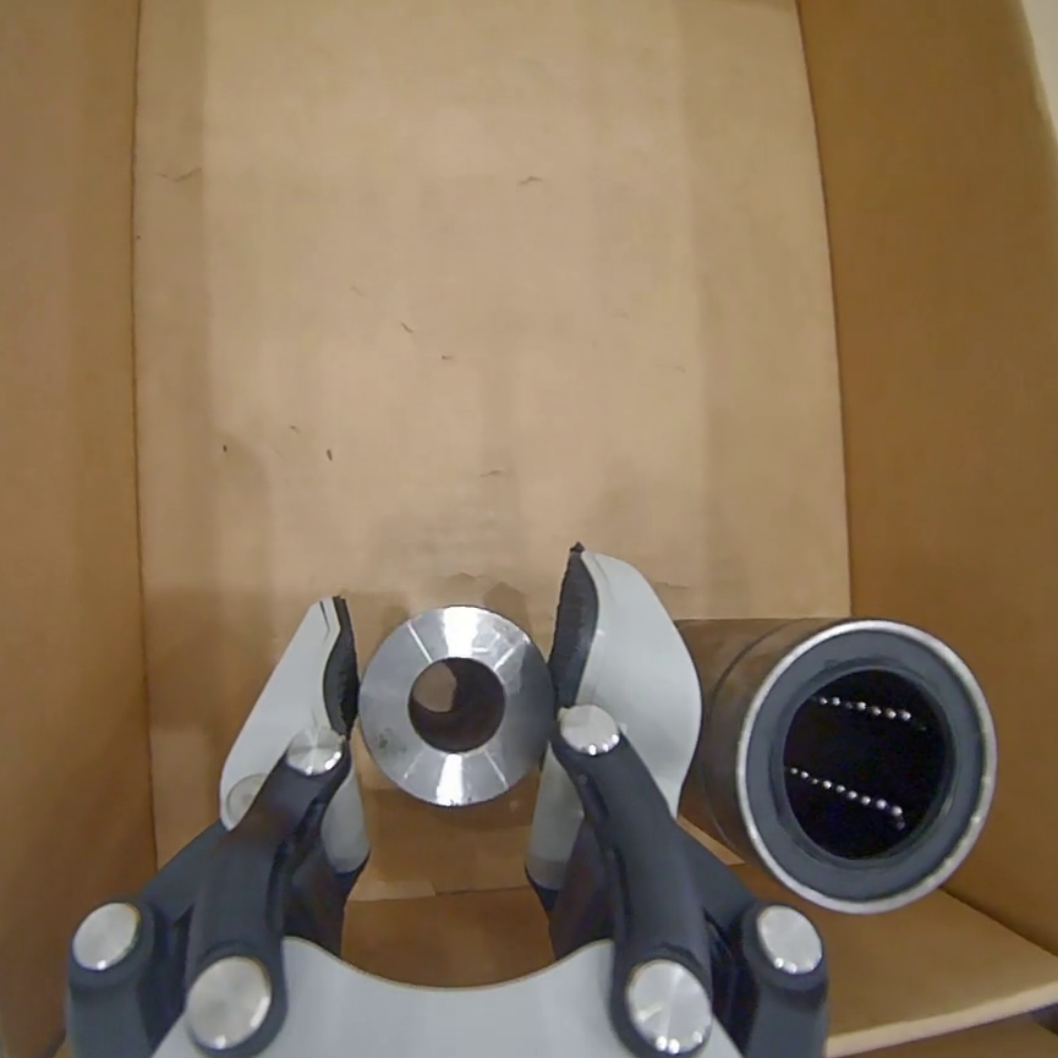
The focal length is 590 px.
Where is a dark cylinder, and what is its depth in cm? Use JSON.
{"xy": [829, 815], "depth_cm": 11.5}
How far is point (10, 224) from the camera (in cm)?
10.2
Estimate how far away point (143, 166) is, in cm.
15.2
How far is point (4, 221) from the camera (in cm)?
10.0
